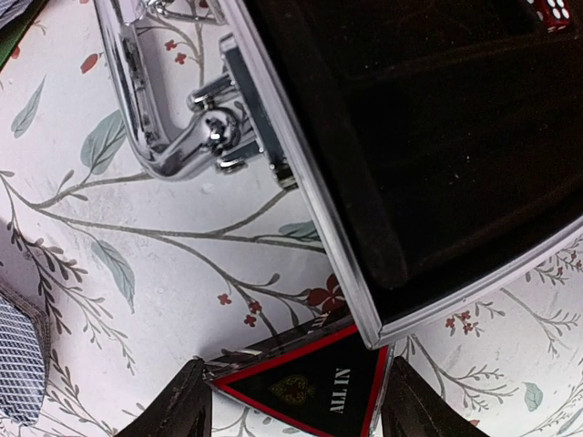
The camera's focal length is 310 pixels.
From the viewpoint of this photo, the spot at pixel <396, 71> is 6.6 centimetres away.
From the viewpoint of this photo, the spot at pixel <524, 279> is 9.1 centimetres away.
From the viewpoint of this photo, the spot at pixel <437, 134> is 7.0 centimetres away.
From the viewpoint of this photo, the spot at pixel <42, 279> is 9.2 centimetres away.
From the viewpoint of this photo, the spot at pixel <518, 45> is 6.4 centimetres away.
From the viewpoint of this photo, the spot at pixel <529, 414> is 10.0 centimetres away.
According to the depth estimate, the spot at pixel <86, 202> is 8.9 centimetres from the camera.
